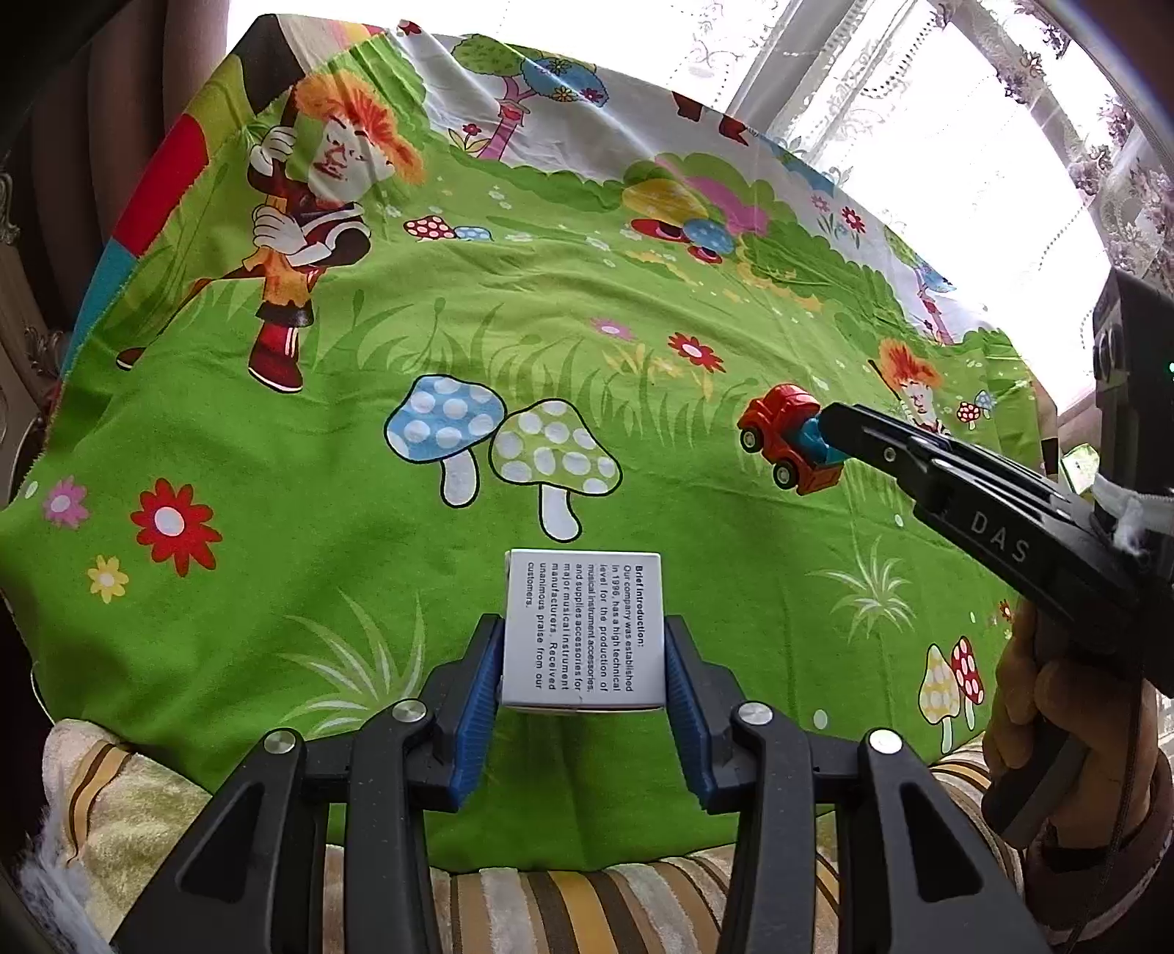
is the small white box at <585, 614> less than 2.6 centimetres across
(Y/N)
N.

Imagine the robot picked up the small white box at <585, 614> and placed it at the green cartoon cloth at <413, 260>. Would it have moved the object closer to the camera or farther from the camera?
farther

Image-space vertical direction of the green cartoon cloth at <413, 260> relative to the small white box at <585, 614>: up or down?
up

